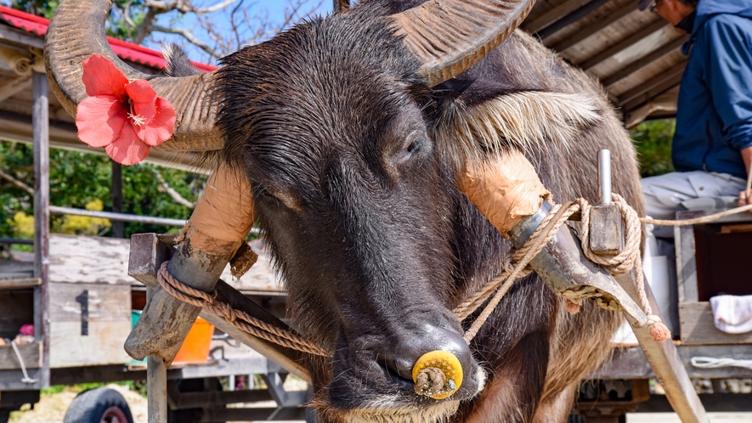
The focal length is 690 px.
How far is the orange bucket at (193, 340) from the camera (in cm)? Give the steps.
Edges: (201, 318), (175, 363)
Physical size ≈ 34.3 cm
Size in the image = √((201 − 175)² + (363 − 318)²) = 52 px
Depth = focal length × physical size ÷ size in the image = 690 × 34.3 ÷ 52 = 455.1 cm
